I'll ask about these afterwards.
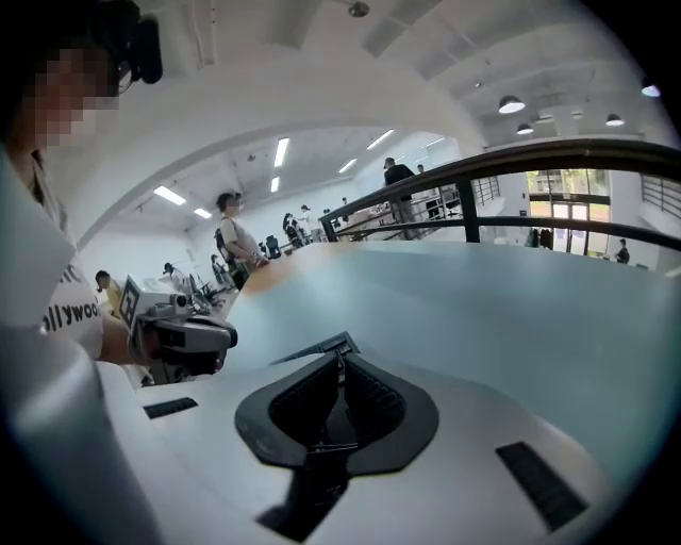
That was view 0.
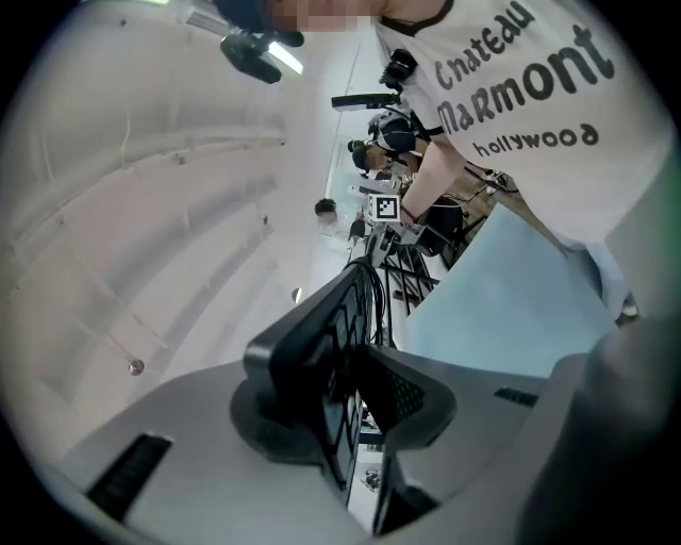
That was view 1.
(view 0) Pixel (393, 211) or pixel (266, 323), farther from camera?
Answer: pixel (393, 211)
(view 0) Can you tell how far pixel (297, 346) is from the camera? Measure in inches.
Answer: 11.9 inches
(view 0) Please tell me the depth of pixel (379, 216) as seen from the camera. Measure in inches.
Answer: 94.0 inches
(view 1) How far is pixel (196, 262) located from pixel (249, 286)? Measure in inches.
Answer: 92.4 inches
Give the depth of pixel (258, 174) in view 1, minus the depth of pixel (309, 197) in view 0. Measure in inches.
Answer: -110.0 inches
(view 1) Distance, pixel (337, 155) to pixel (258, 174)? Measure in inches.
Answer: 91.1 inches
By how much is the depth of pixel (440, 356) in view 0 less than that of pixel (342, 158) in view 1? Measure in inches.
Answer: 159.9 inches
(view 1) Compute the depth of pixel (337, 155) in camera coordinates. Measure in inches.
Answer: 163.0 inches
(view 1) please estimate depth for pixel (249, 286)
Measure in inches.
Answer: 184.5 inches
